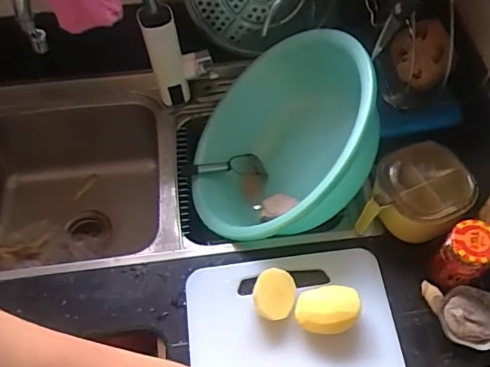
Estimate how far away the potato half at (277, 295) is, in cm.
72.3
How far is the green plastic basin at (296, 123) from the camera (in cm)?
88.4
